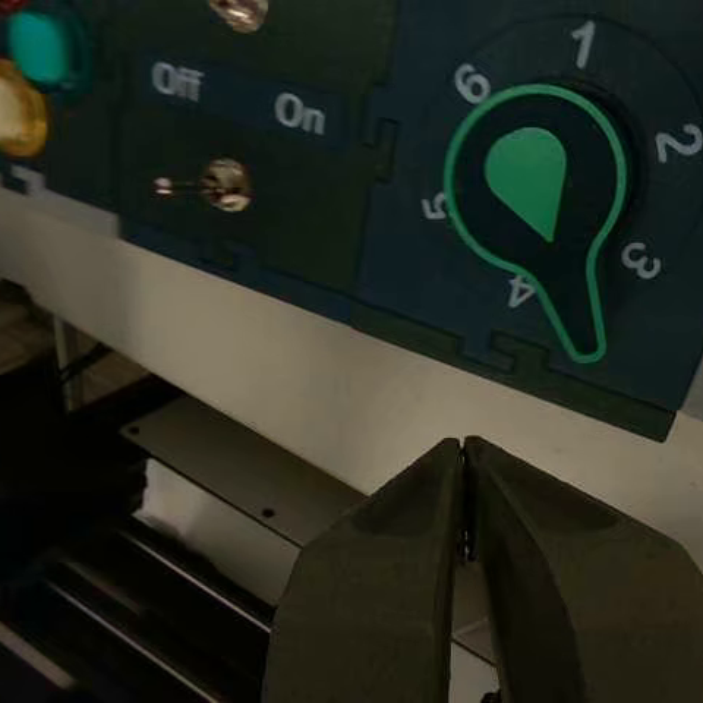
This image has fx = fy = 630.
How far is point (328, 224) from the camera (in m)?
0.189
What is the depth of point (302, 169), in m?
0.186
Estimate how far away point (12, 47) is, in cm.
20.5
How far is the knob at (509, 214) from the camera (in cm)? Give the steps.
True span ≈ 3.8 cm
Edge pixels: (447, 205), (612, 230)
Span in the image = √((612 - 447)² + (230 - 205)²) = 167 px
Depth = focal length × true span / span in the image = 630 × 3.8 / 167 = 14.3 cm
